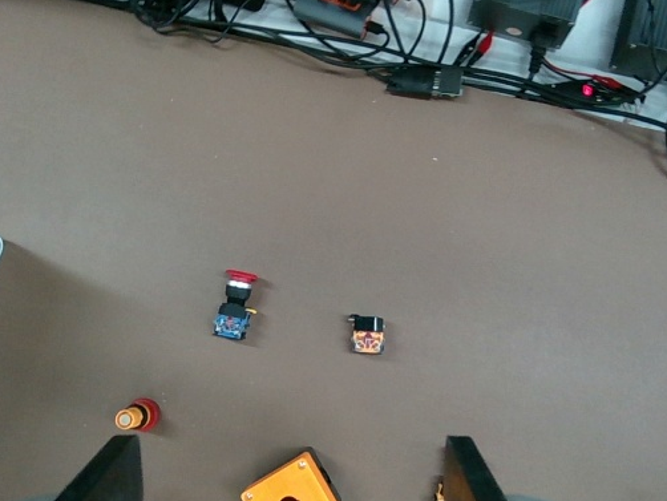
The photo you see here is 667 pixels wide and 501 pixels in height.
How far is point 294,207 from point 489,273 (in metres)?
0.24

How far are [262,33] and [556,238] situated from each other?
0.44 metres

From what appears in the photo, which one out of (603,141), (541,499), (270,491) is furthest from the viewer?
(603,141)

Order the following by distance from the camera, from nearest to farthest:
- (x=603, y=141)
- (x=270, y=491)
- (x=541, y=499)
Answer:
(x=270, y=491) < (x=541, y=499) < (x=603, y=141)

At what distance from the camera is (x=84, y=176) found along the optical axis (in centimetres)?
65.8

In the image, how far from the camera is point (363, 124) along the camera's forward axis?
25.27 inches

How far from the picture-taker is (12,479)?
595mm

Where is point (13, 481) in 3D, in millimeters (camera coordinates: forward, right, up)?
(595, -380, -275)

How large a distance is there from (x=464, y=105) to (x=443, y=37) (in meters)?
0.09

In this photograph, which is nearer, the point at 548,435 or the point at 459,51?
the point at 548,435

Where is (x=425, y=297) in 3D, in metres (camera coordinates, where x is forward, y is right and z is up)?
(0.598, 0.107, -0.055)

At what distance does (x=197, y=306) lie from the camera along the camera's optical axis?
0.62 m

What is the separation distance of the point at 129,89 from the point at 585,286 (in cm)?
61.3

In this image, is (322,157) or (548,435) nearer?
(548,435)

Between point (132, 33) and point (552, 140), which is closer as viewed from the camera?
point (552, 140)

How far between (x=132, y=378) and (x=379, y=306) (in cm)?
30.6

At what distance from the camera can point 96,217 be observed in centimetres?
64.7

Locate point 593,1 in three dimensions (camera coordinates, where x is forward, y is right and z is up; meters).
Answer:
(0.648, 0.322, 0.308)

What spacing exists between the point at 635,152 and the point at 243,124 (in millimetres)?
473

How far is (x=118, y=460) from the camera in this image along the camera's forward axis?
0.13 metres

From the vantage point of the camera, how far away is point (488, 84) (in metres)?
0.63

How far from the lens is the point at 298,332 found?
60.1 cm

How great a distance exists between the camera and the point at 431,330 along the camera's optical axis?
0.59 metres
